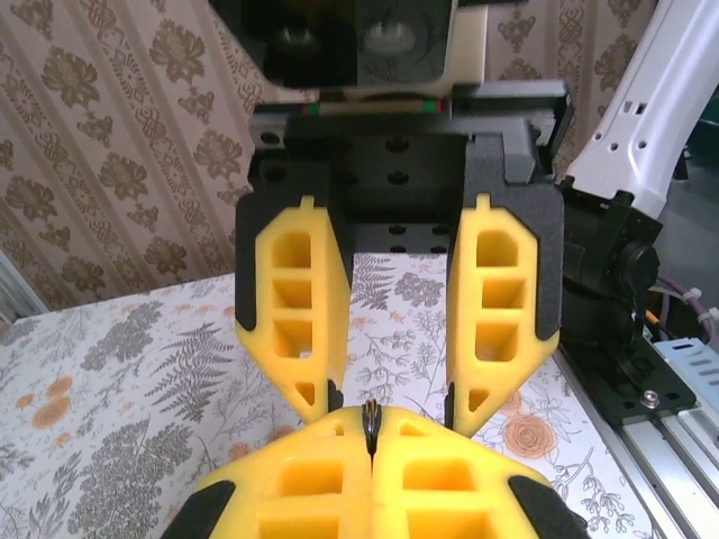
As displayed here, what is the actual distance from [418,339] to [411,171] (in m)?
0.349

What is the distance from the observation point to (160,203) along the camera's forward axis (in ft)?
2.111

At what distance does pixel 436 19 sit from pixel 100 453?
48.7 cm

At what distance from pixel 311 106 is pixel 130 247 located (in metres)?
0.650

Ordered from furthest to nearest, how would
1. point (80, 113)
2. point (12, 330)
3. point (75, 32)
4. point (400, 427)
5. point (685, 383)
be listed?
point (12, 330) > point (80, 113) > point (75, 32) > point (685, 383) > point (400, 427)

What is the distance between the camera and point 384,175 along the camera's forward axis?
13.4cm

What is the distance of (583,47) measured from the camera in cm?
56.7

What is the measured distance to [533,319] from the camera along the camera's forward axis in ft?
0.358

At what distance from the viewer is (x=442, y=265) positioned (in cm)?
56.2

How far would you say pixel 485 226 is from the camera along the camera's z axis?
11.2 cm

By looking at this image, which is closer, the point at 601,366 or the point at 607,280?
the point at 607,280

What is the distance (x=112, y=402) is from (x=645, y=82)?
0.575 m

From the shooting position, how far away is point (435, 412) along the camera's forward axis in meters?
0.385

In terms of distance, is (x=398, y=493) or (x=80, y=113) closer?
(x=398, y=493)

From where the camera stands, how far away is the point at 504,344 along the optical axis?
11.7 centimetres

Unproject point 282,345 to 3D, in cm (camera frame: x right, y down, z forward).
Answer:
(-2.2, 2.1, 12.2)

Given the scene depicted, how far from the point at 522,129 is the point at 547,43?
549 millimetres

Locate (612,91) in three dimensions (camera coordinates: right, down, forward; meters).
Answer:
(0.346, -0.248, 0.600)

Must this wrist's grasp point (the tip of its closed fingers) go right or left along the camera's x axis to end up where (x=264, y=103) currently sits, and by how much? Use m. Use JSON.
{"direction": "left", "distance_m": 0.033}

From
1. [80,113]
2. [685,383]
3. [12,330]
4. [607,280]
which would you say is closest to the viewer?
[607,280]

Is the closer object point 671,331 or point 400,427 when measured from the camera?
point 400,427

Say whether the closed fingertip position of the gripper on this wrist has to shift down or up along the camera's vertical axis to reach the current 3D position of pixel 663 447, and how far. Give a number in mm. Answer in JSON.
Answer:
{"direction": "down", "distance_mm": 97}

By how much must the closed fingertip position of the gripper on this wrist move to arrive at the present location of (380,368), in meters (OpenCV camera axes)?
(0.015, 0.065, 0.346)

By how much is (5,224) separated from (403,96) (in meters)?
0.749

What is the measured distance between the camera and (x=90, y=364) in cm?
53.9

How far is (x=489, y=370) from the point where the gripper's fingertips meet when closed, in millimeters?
35

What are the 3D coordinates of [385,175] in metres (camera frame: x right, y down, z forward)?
(0.007, -0.029, 0.134)
